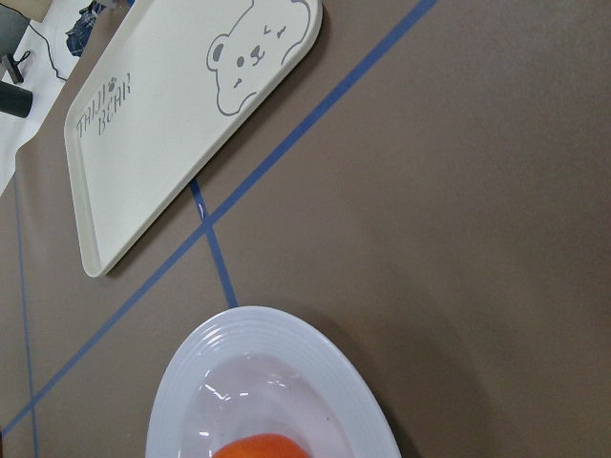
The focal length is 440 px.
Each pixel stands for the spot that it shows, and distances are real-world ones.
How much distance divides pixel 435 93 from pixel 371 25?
76 mm

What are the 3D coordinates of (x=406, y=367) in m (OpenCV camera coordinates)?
(0.056, 0.079, 0.248)

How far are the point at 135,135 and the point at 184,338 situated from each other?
238 millimetres

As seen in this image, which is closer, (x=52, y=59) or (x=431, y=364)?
(x=431, y=364)

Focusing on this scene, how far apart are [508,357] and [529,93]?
0.441 ft

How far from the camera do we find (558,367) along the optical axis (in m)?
0.201

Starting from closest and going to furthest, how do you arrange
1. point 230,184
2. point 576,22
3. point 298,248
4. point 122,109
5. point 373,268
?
point 576,22
point 373,268
point 298,248
point 230,184
point 122,109

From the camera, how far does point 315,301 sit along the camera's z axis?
0.971 feet

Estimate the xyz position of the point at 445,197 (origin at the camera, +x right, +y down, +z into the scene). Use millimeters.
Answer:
(78, -17, 248)

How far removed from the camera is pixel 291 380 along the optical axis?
0.896ft

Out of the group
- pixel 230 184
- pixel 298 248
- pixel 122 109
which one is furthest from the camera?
pixel 122 109

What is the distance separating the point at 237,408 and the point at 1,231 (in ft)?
2.175

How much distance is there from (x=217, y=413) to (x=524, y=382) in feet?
0.663

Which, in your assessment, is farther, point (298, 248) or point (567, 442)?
point (298, 248)

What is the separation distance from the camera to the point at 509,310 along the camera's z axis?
0.717ft

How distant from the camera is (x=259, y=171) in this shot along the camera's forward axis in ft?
1.151

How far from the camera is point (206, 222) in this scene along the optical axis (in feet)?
1.262

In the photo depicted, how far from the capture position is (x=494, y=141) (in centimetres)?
23.5

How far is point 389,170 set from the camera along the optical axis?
0.901 ft

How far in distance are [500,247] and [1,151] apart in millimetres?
1367

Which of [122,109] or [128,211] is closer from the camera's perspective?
[128,211]

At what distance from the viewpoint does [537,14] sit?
23.0cm

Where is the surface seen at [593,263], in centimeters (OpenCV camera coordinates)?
(12.9, 1.6, 19.9)
